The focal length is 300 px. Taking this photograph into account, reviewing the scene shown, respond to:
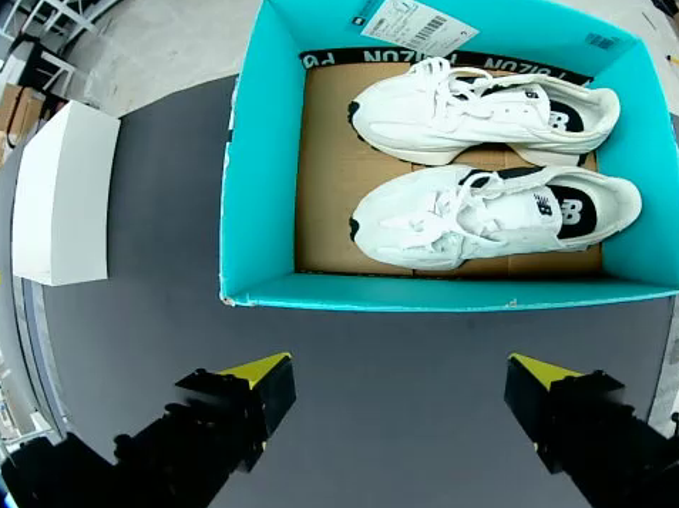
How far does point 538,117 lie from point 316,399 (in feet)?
1.36

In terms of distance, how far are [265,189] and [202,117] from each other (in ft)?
0.79

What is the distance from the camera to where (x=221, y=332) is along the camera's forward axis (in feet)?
1.28

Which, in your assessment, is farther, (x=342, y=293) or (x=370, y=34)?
(x=370, y=34)

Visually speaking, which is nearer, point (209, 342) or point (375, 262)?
point (375, 262)

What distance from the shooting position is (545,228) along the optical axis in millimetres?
213

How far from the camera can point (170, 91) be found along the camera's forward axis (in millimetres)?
410

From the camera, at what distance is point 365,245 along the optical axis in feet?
0.95

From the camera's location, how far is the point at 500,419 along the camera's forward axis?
12.35 inches

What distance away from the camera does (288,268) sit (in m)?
0.33

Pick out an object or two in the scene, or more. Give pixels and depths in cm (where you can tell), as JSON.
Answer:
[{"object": "shoebox", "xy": [451, 292]}, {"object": "paper tag", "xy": [416, 27], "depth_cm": 24.4}]

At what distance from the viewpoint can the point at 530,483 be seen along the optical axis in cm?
30.1

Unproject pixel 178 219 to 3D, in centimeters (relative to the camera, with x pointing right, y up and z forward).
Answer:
(-24.4, 4.9, 40.1)

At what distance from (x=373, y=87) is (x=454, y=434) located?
0.44m

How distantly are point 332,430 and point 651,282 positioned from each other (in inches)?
17.01

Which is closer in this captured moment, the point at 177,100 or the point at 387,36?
the point at 387,36

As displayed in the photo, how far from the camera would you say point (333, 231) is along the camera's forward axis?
0.34 meters

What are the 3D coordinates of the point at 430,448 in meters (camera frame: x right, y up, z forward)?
(0.111, -0.270, 0.334)
